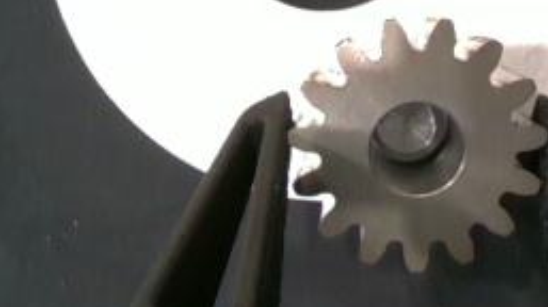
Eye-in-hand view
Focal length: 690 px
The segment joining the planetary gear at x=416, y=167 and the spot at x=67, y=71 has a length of 4 inches.
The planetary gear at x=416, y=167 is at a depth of 5 inches.
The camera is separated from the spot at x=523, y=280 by 6 inches.
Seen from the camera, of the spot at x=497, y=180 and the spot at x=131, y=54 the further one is the spot at x=131, y=54.
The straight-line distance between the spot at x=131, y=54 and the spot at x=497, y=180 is 4 inches.
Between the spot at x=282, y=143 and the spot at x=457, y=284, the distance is 3 inches.
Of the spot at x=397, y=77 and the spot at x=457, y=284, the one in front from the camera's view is the spot at x=397, y=77.
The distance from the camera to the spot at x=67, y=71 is 7 inches.
